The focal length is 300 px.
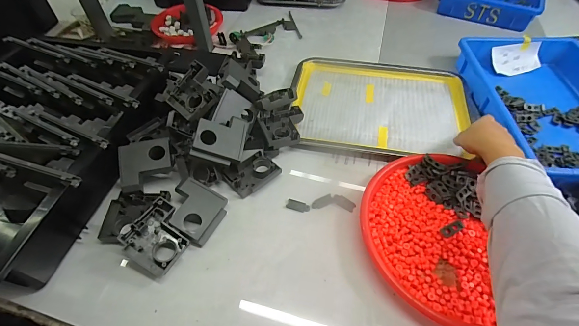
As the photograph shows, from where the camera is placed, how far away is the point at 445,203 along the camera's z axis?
0.44 meters

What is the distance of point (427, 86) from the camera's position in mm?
628

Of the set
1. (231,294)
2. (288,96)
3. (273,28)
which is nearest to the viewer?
(231,294)

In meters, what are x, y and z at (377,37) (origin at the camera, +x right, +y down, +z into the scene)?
(0.228, -0.326, 0.771)

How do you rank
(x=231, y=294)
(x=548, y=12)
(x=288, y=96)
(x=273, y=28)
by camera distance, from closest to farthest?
(x=231, y=294)
(x=288, y=96)
(x=273, y=28)
(x=548, y=12)

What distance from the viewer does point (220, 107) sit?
49.4 centimetres

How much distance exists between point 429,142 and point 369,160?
0.11m

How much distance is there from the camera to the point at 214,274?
1.312 feet

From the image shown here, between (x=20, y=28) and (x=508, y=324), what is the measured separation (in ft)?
3.67

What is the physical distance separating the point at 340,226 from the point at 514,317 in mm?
222

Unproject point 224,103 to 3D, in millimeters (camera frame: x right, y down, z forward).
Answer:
(-109, -99, 498)

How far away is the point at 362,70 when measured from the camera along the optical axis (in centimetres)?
67.2

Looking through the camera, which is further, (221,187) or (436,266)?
(221,187)

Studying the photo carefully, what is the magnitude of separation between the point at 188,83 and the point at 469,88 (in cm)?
55.3

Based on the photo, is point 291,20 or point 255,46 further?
point 291,20

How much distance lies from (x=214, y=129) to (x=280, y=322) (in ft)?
0.92

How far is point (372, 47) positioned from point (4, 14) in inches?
35.58

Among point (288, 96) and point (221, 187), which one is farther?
point (288, 96)

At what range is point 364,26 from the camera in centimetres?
80.2

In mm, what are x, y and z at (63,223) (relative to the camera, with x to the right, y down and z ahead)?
(-327, 88, 429)

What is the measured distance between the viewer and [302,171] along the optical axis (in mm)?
495

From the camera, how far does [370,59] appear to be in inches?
27.89

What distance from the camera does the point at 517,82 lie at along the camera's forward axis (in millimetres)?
671
